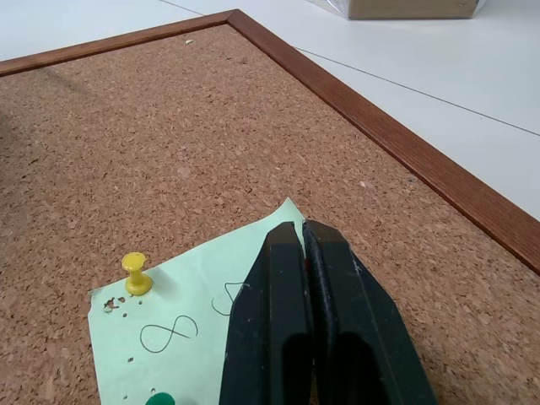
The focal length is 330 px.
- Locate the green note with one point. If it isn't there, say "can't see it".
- (181, 325)
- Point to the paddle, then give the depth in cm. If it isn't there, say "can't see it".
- can't see it
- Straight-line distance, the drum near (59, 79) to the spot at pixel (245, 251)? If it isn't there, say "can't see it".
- can't see it
